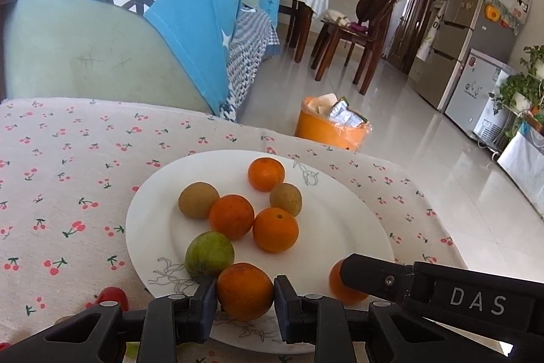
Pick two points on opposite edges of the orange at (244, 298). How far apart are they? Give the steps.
Physical size ≈ 2.8 cm
Endpoints: (244, 262), (244, 322)
Size in the image = 322 − 262 = 60 px
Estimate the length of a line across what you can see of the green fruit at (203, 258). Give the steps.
Physical size ≈ 3.1 cm
Endpoints: (187, 272), (227, 239)
Size in the image = √((227 − 187)² + (272 − 239)²) = 52 px
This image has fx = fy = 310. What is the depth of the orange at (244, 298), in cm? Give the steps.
Depth = focal length × physical size / size in the image = 310 × 2.8 / 60 = 14.5 cm
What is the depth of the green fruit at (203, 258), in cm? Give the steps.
Depth = focal length × physical size / size in the image = 310 × 3.1 / 52 = 18.5 cm
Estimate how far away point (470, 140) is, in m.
2.080
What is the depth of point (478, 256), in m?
0.908
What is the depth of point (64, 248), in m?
0.186
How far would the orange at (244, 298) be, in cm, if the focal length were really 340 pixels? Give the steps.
Depth = focal length × physical size / size in the image = 340 × 2.8 / 60 = 15.9 cm
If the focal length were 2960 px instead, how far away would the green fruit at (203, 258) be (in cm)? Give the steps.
Depth = focal length × physical size / size in the image = 2960 × 3.1 / 52 = 176.5 cm
